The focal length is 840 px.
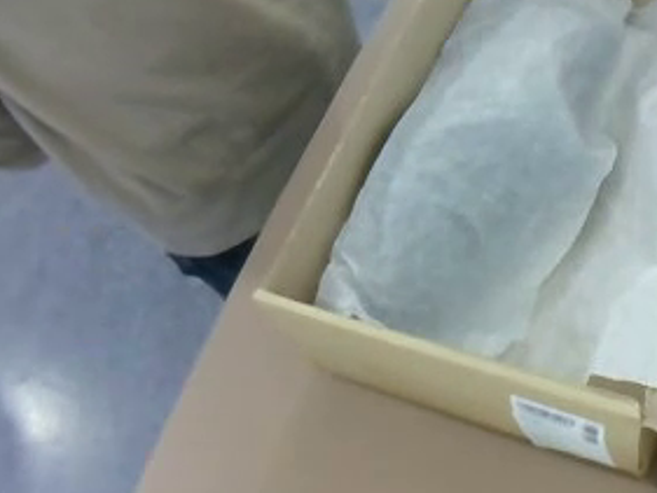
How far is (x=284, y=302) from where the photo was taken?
43.5 centimetres

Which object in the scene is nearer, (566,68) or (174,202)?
(566,68)

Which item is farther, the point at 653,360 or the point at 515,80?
the point at 515,80

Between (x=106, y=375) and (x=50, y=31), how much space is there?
1.225 metres

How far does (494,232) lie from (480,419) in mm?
109

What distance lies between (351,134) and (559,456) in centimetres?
22.3

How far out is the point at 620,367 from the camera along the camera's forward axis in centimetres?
35.6

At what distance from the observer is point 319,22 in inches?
27.17

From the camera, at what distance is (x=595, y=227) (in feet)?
1.567

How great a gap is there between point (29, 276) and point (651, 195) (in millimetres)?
1661

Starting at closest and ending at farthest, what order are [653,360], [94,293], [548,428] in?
[653,360]
[548,428]
[94,293]

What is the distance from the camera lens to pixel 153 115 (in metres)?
0.612

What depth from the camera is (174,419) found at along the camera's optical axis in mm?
557

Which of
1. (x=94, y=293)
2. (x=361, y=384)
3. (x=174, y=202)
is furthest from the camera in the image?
(x=94, y=293)

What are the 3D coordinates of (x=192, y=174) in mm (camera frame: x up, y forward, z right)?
(58, 670, -109)

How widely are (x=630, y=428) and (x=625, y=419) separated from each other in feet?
0.048

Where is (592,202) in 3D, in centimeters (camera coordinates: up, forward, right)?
(2.7, 47.6, 15.3)

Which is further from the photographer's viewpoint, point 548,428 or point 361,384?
point 361,384

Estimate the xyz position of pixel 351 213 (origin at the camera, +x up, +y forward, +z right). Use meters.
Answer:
(0.019, 0.484, 0.013)

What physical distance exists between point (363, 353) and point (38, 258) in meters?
1.564

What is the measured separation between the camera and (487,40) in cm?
48.3

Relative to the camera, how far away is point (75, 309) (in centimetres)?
175.6

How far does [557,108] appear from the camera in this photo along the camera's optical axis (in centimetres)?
45.4
